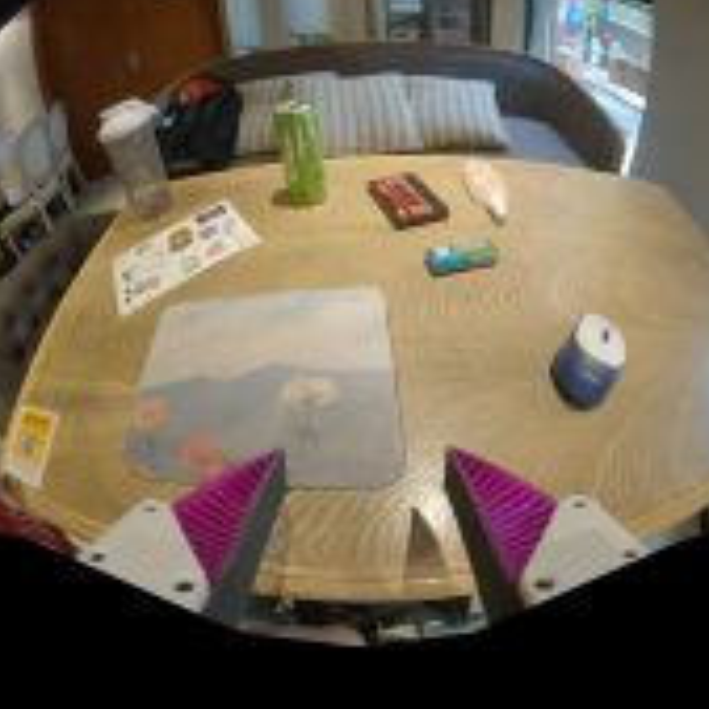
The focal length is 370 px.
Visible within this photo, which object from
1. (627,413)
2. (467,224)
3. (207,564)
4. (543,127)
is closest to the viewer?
(207,564)

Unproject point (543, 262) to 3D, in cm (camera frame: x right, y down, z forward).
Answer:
(23.7, -11.0, 40.6)

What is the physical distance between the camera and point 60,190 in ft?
6.77

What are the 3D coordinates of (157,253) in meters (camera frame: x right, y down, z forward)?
(-0.297, -0.143, 0.479)

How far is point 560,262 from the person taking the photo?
0.41 m

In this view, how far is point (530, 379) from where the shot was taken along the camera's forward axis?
12.46 inches

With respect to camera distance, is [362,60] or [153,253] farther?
[362,60]

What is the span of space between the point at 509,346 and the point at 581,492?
0.16 m

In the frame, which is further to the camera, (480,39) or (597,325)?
(480,39)

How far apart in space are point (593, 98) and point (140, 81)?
129.88 inches

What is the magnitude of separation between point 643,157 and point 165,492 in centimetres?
166.3

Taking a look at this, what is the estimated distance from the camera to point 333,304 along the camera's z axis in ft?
1.28

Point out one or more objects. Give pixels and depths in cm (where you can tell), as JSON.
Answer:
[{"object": "sofa", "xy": [413, 111], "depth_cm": 105.9}, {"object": "dark red box", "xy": [409, 203], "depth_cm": 46.6}, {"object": "grey-blue mouse mat", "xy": [283, 383], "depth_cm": 33.5}, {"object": "green bottle", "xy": [299, 153], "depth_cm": 43.5}, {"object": "clear lidded cup", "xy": [136, 148]}, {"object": "round wooden table", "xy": [518, 299], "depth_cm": 37.4}]

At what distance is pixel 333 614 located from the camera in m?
0.68

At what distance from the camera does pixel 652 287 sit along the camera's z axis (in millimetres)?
368

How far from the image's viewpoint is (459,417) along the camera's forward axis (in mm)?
303

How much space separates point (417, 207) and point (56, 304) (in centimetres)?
86.8

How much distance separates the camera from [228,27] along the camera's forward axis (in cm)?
179.9
